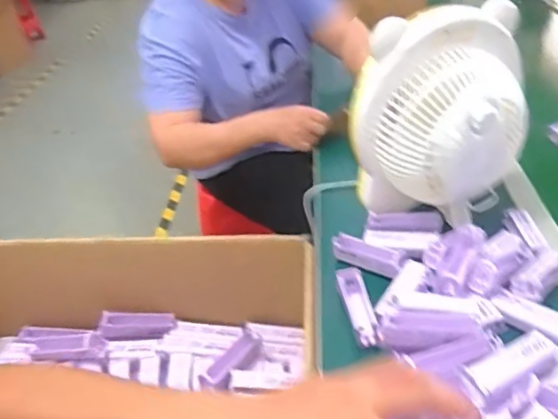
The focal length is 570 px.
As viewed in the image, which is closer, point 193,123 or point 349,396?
point 349,396

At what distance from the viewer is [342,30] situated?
4.004ft

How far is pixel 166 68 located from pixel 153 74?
0.097 ft

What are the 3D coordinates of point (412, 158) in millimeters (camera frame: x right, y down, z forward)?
(166, -64, 699)

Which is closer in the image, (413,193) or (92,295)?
(413,193)

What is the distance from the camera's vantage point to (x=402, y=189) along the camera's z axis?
759 mm

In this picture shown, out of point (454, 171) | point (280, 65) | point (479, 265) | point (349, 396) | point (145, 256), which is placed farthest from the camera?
point (280, 65)

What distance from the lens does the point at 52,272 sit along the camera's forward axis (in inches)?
33.53

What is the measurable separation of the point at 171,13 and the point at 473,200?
0.743 metres

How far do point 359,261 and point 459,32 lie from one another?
31.3cm

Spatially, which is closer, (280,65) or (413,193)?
(413,193)

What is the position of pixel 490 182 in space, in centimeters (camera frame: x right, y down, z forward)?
(27.9, -3.7, 72.6)

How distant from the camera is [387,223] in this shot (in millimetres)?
772

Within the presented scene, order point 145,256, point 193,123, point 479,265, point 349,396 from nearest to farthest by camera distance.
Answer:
point 349,396, point 479,265, point 145,256, point 193,123

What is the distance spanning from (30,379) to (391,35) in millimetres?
517

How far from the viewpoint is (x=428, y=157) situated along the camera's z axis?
679 mm

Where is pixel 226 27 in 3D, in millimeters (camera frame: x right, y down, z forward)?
(-103, -375, 1244)

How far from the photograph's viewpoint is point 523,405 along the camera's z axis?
0.464 meters

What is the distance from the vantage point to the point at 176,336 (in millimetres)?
861

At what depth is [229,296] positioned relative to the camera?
86.6 centimetres

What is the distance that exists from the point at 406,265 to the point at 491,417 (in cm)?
23.8

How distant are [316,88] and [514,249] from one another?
2.599 feet

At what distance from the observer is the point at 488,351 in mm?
517
